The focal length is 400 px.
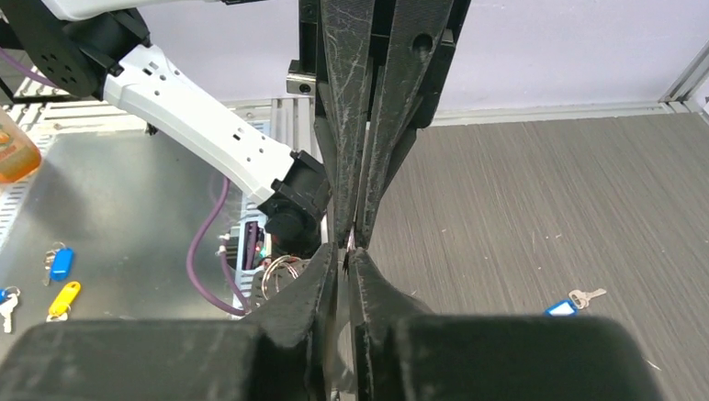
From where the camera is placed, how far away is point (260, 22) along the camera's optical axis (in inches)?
24.61

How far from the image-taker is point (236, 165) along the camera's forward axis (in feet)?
1.392

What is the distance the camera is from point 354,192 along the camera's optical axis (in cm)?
15.3

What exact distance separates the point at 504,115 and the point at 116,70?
2.074 ft

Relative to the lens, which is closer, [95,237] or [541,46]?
[95,237]

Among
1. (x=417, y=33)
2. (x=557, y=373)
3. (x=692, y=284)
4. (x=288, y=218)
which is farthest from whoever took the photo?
(x=692, y=284)

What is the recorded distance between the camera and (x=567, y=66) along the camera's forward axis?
74.4 centimetres

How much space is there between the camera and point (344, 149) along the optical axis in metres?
0.151

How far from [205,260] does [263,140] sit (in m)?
0.207

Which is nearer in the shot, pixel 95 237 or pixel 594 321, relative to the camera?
pixel 594 321

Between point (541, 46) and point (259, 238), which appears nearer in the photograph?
point (259, 238)

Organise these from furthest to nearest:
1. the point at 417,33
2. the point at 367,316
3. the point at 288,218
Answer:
the point at 288,218 → the point at 417,33 → the point at 367,316

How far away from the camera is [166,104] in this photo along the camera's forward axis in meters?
0.390

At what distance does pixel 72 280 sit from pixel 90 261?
3.1cm

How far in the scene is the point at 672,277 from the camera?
0.540 metres

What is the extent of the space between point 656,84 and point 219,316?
35.93 inches

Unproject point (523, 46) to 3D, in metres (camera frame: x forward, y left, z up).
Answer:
(0.702, -0.297, 0.271)

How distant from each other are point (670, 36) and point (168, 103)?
2.738 ft

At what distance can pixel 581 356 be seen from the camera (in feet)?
0.107

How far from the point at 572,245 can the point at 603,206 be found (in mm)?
99

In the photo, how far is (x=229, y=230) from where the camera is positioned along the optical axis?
0.572 meters

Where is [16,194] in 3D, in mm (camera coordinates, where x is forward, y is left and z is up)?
(603, 524, 9)

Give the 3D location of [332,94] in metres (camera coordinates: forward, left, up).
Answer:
(0.150, 0.008, 0.040)
